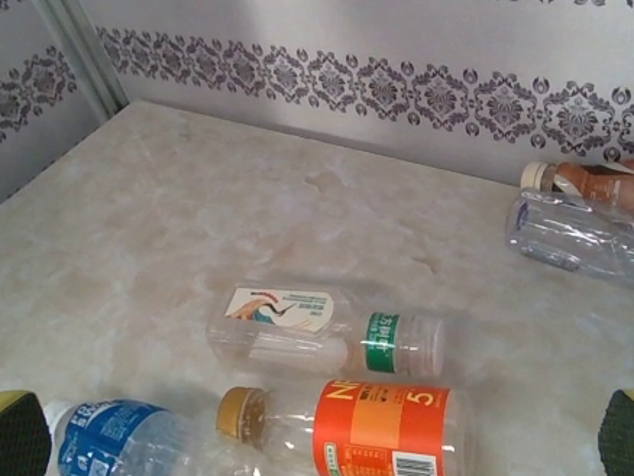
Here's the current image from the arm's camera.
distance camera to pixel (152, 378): 45.7 centimetres.
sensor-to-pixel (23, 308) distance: 54.6 centimetres.
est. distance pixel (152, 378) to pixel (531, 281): 30.6 centimetres.
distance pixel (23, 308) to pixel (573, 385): 47.9 centimetres.
